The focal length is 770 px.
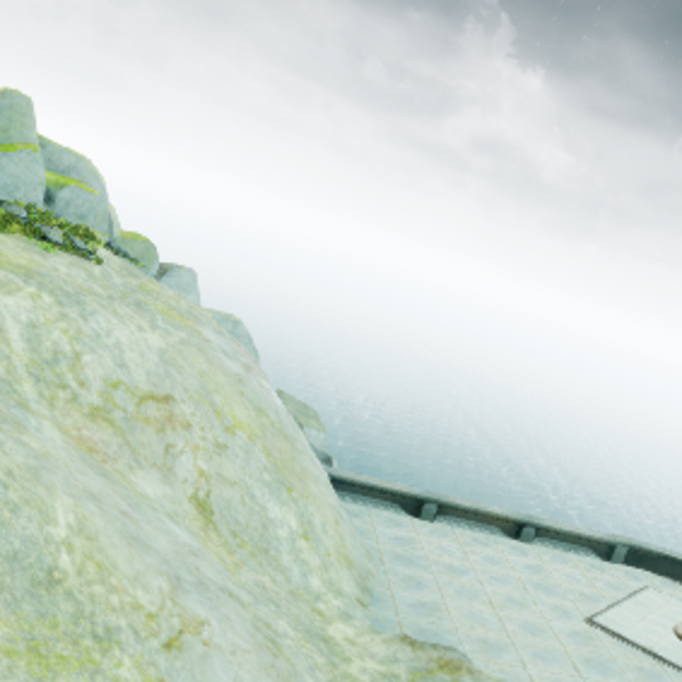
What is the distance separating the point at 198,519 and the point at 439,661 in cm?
574

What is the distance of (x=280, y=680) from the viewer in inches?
464

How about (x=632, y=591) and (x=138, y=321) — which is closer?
(x=138, y=321)

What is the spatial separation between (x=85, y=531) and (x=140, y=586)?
1.05 m

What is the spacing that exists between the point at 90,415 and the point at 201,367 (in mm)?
4768

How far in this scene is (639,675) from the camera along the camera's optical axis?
56.9 feet

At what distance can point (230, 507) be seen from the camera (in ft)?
54.3

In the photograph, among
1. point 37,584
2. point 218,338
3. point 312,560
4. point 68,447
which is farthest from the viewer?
point 218,338

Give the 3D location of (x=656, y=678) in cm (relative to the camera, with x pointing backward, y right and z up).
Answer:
(-1742, 801, -855)

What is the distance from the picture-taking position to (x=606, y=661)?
58.2 feet

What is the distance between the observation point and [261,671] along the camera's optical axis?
11632 mm

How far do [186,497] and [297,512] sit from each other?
3454 mm

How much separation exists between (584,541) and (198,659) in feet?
61.6

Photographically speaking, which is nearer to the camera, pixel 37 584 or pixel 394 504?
pixel 37 584

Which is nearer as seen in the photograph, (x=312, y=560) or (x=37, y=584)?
(x=37, y=584)

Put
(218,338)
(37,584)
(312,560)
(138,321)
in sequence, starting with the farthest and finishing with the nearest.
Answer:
(218,338), (138,321), (312,560), (37,584)

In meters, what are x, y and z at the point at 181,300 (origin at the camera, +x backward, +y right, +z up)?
(-23.27, -4.17, 0.85)

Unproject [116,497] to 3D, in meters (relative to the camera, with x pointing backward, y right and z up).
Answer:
(-12.75, -3.45, -2.58)

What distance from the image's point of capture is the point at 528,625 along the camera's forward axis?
1888 centimetres

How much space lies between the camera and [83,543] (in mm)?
10638

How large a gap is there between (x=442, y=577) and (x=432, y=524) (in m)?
4.47

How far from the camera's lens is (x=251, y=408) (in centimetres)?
2003

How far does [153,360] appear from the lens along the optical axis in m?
17.4
